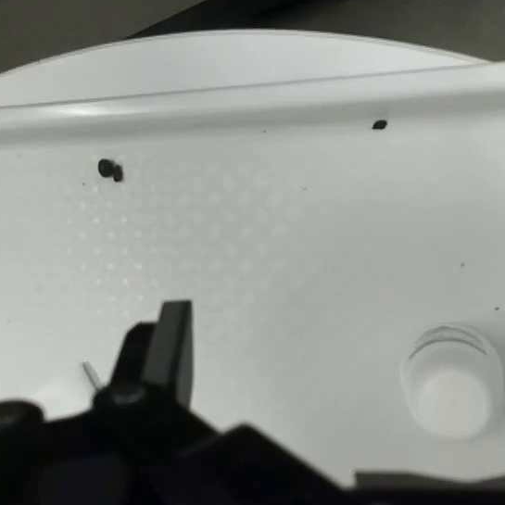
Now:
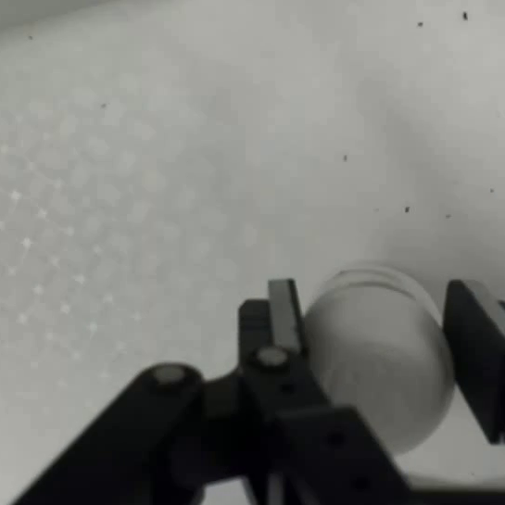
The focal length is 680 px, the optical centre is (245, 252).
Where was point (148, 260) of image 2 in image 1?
[310, 298]
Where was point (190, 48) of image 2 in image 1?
[373, 167]
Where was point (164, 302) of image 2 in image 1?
[314, 328]
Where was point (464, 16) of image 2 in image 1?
out of view
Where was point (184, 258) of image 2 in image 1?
[335, 302]
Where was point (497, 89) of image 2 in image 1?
out of view
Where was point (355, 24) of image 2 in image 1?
[489, 180]
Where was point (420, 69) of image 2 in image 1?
out of view
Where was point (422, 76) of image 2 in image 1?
out of view
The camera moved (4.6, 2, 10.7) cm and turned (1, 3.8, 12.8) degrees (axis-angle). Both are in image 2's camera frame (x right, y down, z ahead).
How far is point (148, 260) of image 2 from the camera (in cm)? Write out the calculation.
Same point in image 1: (310, 298)
Lens distortion: small
Without the rotation = (310, 298) rotated by (-1, -3.8, -12.8) degrees = (275, 299)
Parallax in x = 275 − 148 = 127 px
Pixels from centre = 275 − 245 = 30 px
Depth = (focal length × move right − pixels from centre × move ahead) ÷ parallax = (680 × 4.6 − 30 × 10.7) ÷ 127 = (3128 − 321) ÷ 127 = 2807 ÷ 127 = 22.1 cm
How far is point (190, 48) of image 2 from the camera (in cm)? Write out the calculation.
Same point in image 1: (373, 167)
Lens distortion: small
Without the rotation = (373, 167) rotated by (-1, -3.8, -12.8) degrees = (307, 159)
Parallax in x = 307 − 190 = 117 px
Pixels from centre = 307 − 245 = 62 px
Depth = (focal length × move right − pixels from centre × move ahead) ÷ parallax = (680 × 4.6 − 62 × 10.7) ÷ 117 = (3128 − 663.4) ÷ 117 = 2464.6 ÷ 117 = 21.1 cm
